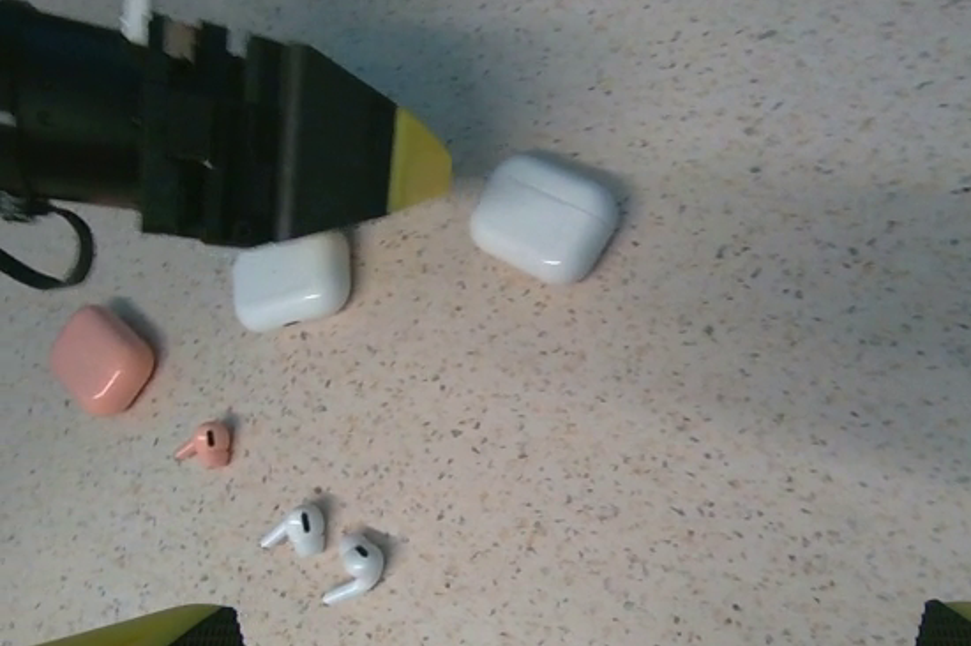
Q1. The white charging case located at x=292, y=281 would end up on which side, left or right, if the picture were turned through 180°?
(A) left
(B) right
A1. B

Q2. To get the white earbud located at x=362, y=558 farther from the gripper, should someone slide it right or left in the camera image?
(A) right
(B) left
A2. B

